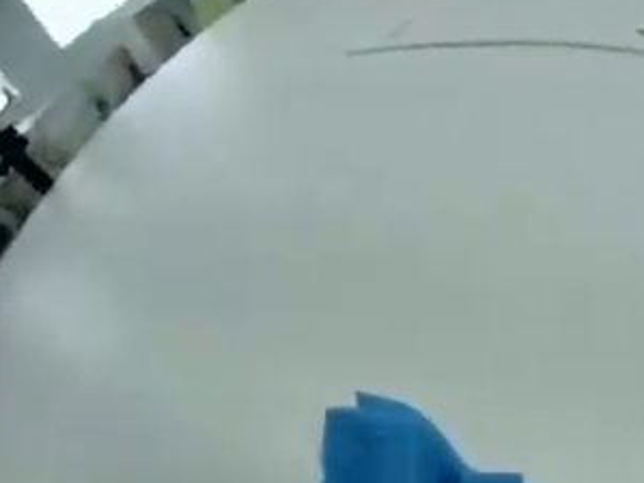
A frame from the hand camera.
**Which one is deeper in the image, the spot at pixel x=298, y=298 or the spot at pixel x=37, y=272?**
the spot at pixel x=37, y=272

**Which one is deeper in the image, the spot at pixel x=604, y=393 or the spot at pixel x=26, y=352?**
the spot at pixel x=26, y=352

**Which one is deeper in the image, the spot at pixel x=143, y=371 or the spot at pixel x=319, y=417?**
the spot at pixel x=143, y=371

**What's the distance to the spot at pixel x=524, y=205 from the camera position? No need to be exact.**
7 inches

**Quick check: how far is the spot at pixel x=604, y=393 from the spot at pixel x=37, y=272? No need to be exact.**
19 inches

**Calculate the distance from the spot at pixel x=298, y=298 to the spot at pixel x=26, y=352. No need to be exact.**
11 inches

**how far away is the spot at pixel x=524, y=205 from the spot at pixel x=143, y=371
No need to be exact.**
8 inches

